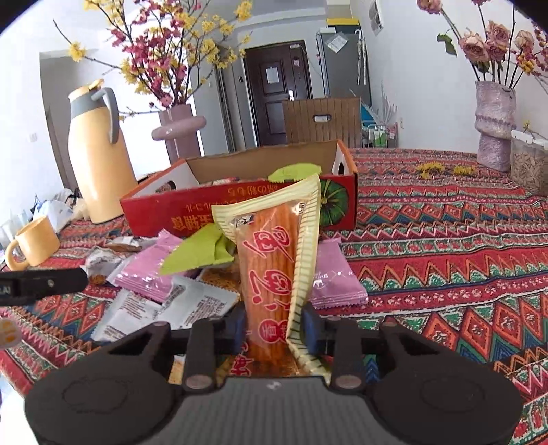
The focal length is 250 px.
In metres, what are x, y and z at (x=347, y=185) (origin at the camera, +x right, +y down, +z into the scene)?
(0.079, -0.067, 0.263)

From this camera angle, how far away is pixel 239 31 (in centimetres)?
335.1

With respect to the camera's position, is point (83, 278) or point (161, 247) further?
point (161, 247)

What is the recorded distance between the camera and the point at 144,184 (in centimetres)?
37.7

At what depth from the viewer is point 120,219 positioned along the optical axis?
0.46m

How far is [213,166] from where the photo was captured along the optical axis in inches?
20.06

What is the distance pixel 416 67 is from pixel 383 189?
1.40 m

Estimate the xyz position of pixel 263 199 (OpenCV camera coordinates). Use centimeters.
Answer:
(-0.8, -3.6, 18.9)

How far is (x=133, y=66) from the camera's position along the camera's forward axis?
0.39 m

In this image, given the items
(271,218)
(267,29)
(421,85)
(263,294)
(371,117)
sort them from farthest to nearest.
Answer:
(267,29), (371,117), (421,85), (271,218), (263,294)

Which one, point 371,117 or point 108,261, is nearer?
point 108,261

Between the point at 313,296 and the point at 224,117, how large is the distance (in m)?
3.74

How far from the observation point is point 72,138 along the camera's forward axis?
37.7 cm

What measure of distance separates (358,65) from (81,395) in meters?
3.33

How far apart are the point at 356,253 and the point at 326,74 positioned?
3.10 metres

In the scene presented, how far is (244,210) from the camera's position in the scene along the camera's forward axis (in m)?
0.19

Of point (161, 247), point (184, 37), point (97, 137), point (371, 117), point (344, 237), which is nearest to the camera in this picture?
point (161, 247)

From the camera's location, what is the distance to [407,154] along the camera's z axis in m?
0.59

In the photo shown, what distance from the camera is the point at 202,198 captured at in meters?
0.30

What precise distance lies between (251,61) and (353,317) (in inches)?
198.79

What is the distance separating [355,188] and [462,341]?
0.19 m

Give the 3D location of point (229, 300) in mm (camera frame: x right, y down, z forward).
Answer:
(-34, 41, 191)

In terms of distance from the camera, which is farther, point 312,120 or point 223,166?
point 312,120
